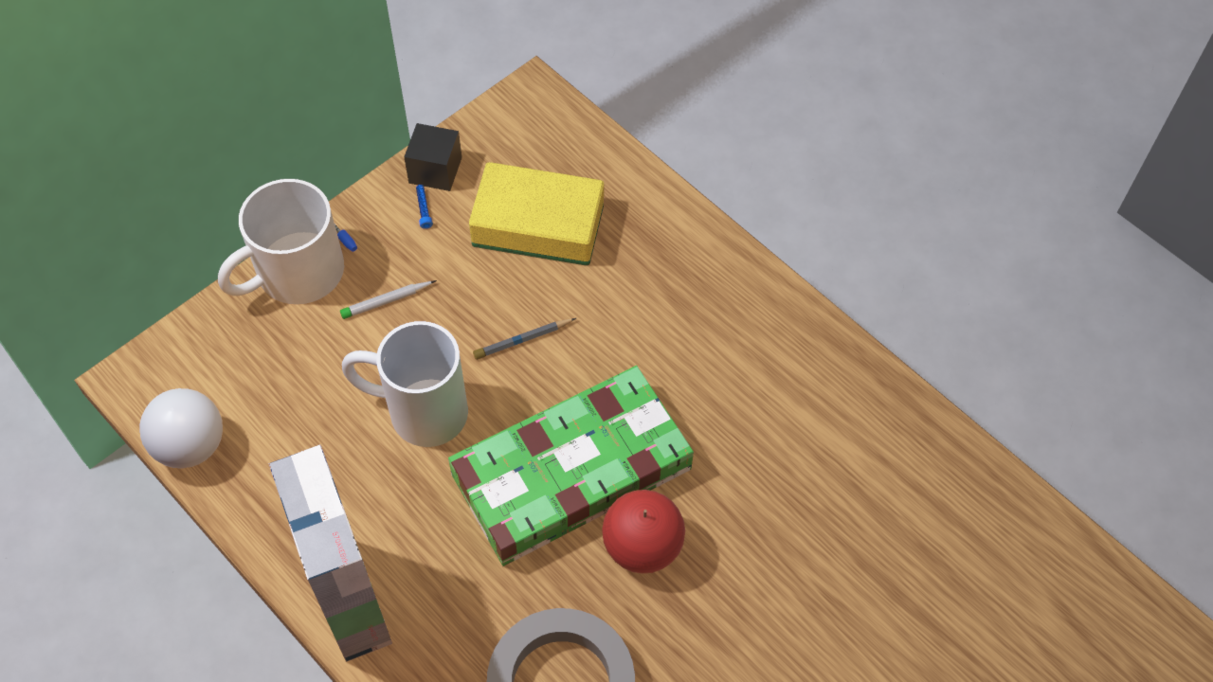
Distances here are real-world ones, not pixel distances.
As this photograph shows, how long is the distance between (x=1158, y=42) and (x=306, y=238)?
1521 millimetres

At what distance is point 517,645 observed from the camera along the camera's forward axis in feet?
3.74

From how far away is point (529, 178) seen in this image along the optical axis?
1350 millimetres

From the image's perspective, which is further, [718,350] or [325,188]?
[325,188]

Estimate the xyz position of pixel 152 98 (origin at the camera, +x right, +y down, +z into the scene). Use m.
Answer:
(-0.477, -0.255, 1.537)

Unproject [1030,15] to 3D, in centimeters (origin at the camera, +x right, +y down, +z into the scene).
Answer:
(67.1, -51.5, 231.5)

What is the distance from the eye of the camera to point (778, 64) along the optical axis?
2259 millimetres

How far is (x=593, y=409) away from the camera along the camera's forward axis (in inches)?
48.51

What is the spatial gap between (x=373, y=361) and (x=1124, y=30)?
157.4 cm

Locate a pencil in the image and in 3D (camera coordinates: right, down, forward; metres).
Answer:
[519, 338], at (-0.077, -0.002, 1.298)

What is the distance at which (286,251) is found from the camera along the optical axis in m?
1.25

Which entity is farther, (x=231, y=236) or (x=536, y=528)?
(x=231, y=236)

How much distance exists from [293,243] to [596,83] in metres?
0.97

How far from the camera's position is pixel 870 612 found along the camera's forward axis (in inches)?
46.52

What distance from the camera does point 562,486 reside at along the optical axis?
1.20 m

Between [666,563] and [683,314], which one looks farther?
[683,314]

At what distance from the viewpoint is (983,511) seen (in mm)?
1227

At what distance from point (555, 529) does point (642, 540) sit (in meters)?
0.08

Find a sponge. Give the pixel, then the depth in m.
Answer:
[536, 213], 1.330 m
